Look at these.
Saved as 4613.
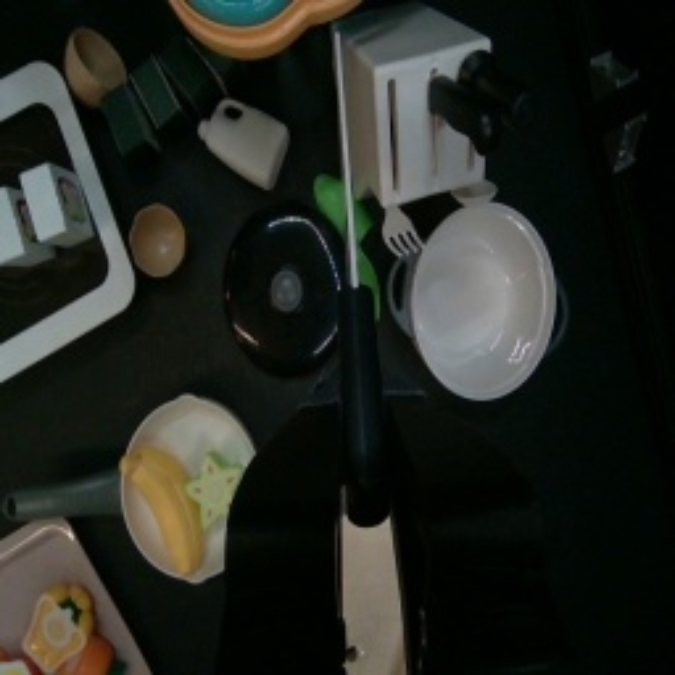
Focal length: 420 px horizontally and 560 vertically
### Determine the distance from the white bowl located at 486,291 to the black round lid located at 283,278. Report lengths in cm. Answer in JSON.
{"estimate_cm": 17.8}

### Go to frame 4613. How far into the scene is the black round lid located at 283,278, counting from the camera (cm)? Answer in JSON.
{"estimate_cm": 32.7}

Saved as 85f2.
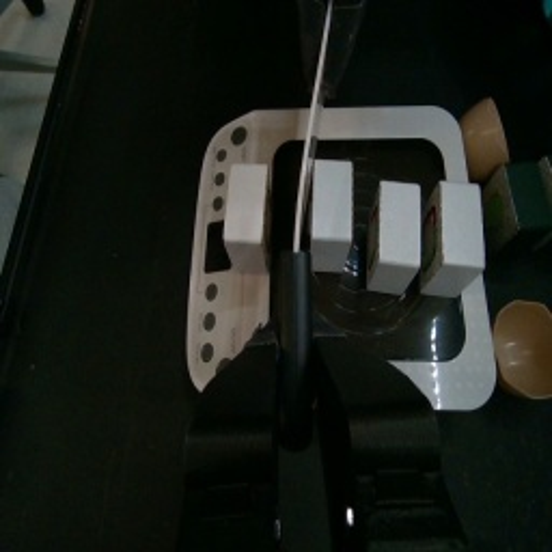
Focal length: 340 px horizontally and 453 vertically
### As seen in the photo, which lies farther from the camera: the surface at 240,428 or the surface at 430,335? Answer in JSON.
{"estimate": "surface at 430,335"}

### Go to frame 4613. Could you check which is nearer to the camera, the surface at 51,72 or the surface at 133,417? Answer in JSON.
{"estimate": "surface at 51,72"}

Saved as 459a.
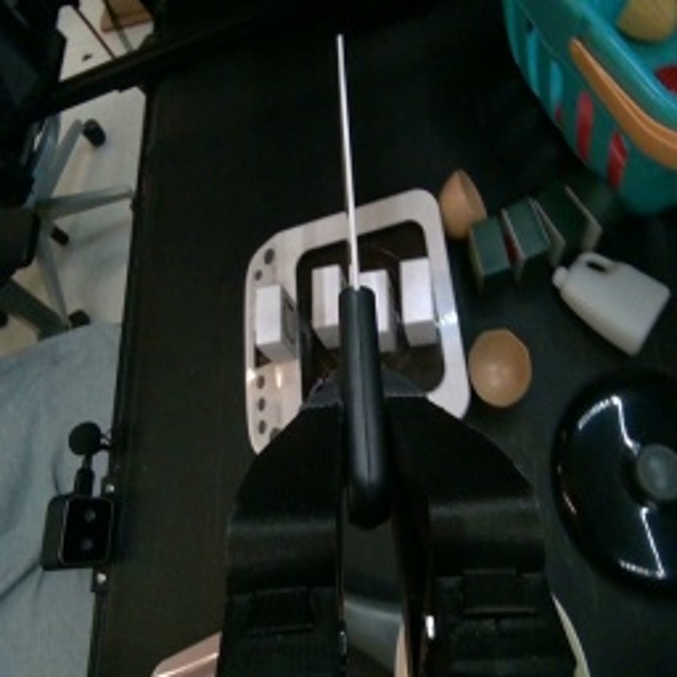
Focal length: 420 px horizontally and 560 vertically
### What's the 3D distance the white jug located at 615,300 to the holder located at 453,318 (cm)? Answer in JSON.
{"estimate_cm": 11.2}

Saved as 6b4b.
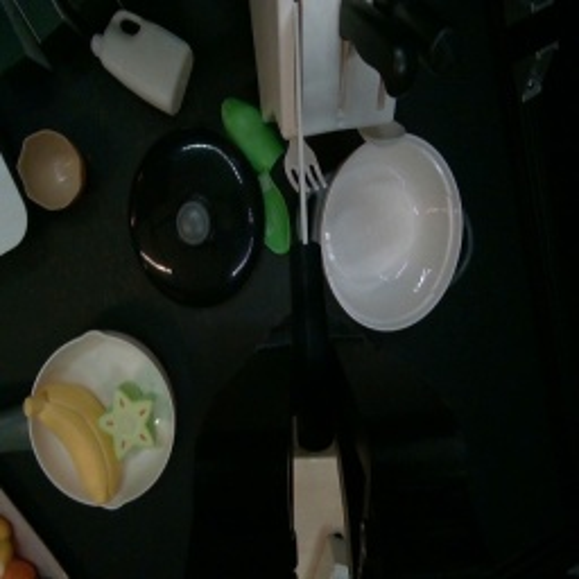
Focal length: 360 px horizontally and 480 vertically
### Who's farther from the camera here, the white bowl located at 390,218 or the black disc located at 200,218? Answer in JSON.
{"estimate": "white bowl"}

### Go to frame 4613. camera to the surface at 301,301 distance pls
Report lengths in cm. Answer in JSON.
{"estimate_cm": 33.4}

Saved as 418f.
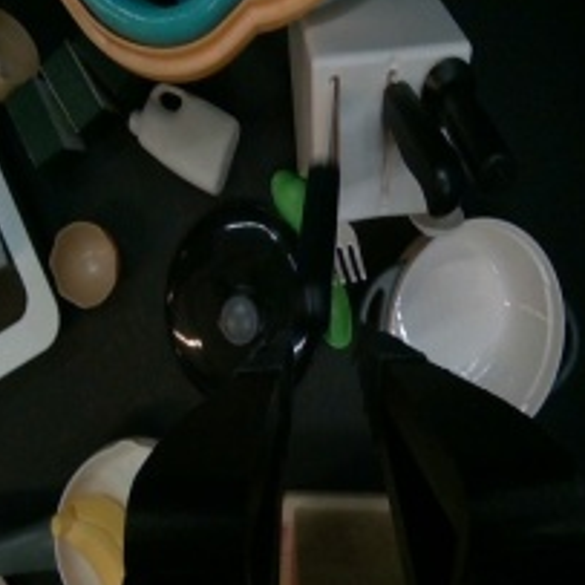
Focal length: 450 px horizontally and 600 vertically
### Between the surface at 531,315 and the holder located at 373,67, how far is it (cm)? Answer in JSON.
{"estimate_cm": 18.3}

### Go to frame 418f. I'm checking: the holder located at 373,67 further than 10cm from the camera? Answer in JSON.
{"estimate": true}

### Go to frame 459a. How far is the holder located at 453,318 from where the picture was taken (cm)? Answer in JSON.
{"estimate_cm": 31.2}

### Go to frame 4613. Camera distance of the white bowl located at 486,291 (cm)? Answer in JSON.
{"estimate_cm": 36.5}

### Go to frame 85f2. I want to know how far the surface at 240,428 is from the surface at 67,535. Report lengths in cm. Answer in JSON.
{"estimate_cm": 20.2}

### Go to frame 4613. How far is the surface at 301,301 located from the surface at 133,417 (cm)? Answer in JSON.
{"estimate_cm": 16.6}

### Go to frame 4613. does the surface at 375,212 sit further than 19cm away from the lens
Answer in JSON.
{"estimate": true}

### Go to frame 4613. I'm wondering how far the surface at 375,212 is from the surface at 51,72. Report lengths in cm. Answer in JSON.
{"estimate_cm": 25.8}

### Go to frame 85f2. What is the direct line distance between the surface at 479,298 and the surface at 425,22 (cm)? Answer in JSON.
{"estimate_cm": 21.3}

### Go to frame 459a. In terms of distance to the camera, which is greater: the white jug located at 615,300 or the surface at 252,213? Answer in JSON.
{"estimate": "surface at 252,213"}

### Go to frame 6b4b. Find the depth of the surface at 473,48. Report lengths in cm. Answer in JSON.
{"estimate_cm": 31.5}

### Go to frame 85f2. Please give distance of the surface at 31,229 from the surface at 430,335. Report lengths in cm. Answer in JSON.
{"estimate_cm": 30.1}

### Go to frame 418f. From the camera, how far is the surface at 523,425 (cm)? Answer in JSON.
{"estimate_cm": 8.2}

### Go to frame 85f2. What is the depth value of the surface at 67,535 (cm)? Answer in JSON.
{"estimate_cm": 20.4}

